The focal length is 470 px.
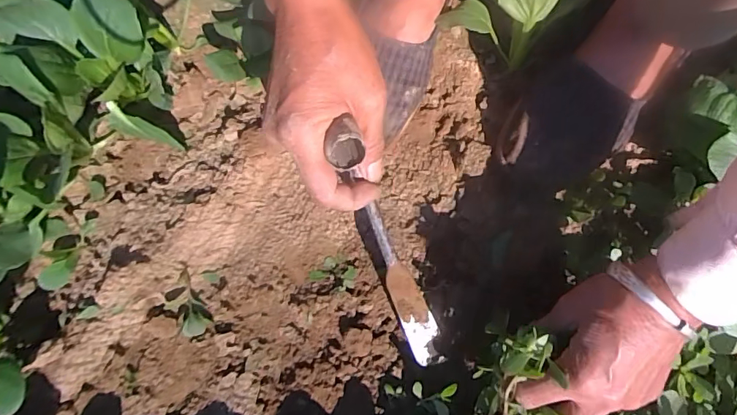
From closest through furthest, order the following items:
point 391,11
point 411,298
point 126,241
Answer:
1. point 411,298
2. point 391,11
3. point 126,241

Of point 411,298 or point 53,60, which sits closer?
point 411,298

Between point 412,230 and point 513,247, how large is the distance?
90 millimetres

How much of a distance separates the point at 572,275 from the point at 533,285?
0.034 metres

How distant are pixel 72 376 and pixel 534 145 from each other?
0.427 metres

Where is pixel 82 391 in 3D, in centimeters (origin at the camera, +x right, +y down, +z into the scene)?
(-23.3, 15.1, 41.0)

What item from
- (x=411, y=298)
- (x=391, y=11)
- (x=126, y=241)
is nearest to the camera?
(x=411, y=298)

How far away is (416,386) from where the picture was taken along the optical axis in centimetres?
35.8

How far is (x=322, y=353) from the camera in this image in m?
0.403

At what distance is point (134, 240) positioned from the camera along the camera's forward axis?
1.466ft

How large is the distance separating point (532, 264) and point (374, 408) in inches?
7.03

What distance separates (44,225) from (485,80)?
43.5 cm

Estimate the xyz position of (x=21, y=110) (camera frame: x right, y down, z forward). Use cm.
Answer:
(-29.8, -8.4, 43.0)

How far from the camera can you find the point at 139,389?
40.9cm

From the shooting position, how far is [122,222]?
0.458m

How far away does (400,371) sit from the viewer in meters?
0.389

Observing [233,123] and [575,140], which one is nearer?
[575,140]

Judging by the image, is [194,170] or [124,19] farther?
[194,170]

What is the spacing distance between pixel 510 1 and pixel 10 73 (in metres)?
0.387

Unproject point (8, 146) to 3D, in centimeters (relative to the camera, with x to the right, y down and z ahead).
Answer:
(-28.6, -5.0, 40.0)

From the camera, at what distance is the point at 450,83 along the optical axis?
44.9 cm

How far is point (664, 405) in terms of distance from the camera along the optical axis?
0.972 feet

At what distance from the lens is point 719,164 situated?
32.4cm
